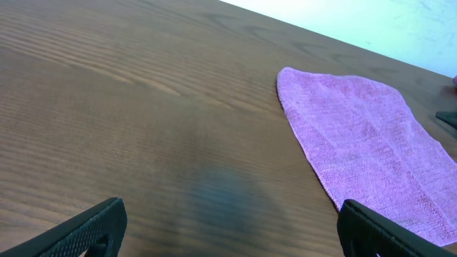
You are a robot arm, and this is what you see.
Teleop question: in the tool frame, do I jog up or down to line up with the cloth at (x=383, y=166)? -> down
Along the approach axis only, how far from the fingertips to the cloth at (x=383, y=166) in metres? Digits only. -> 0.206
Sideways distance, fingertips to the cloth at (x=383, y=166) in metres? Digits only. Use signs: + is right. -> +0.222
